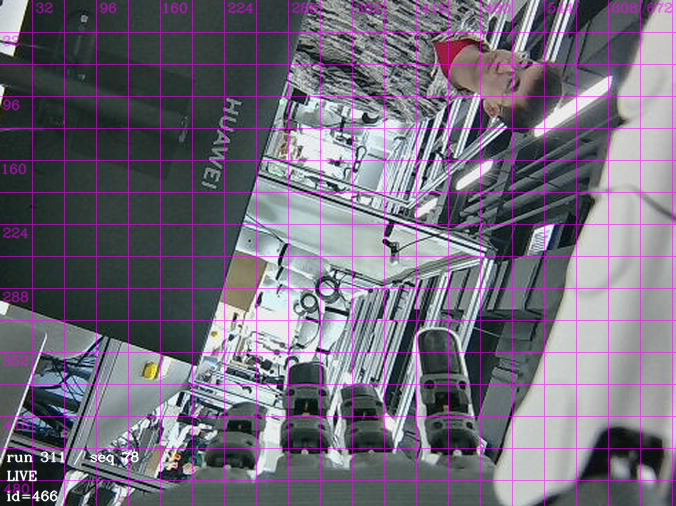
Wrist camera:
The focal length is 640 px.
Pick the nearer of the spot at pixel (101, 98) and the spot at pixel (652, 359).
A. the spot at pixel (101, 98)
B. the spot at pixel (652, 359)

B.

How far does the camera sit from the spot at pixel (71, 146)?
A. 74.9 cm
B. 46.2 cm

A.

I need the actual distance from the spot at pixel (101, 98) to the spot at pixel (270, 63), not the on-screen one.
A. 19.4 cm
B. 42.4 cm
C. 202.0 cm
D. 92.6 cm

A.

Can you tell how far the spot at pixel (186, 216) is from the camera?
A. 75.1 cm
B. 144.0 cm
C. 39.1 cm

A.

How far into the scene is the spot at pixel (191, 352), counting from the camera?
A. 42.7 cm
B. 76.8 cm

B.

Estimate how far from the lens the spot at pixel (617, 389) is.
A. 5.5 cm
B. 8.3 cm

B.

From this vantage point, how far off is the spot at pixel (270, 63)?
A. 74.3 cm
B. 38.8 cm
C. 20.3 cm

A.

